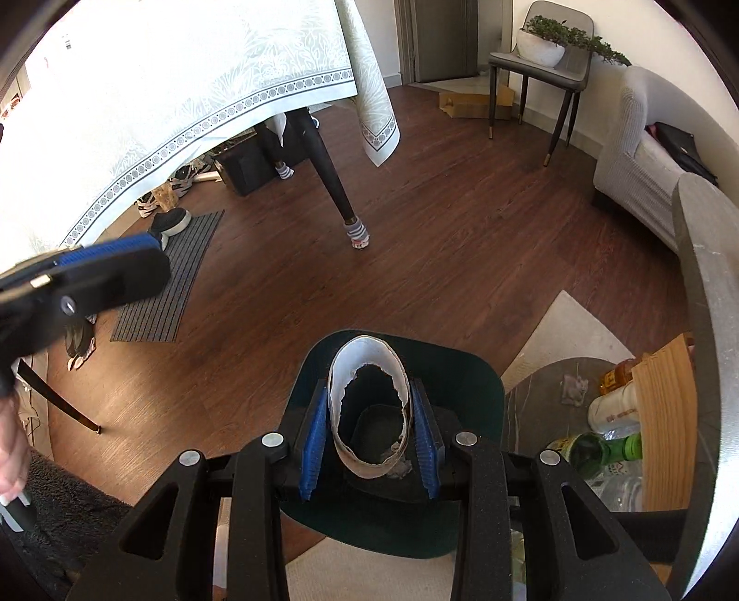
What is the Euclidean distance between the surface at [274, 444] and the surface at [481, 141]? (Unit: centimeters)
The straight-line distance between the surface at [274, 444] and the surface at [481, 141] is 137.6 centimetres.
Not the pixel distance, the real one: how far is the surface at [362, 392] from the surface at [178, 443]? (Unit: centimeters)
The straight-line distance between the surface at [362, 392] and the surface at [178, 443] is 49.7 centimetres.
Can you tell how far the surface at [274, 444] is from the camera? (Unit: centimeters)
Along the camera's viewing axis, the surface at [274, 444] is 7.5 centimetres out.
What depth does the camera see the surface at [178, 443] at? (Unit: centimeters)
The distance between the lens and the surface at [178, 443] is 52.9 centimetres.
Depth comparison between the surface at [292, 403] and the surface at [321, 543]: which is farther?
Comparing how far the surface at [292, 403] and the surface at [321, 543] are from the camera, the farther is the surface at [321, 543].
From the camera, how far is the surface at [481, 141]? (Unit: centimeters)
Along the camera's viewing axis, the surface at [481, 141] is 104.5 centimetres out.
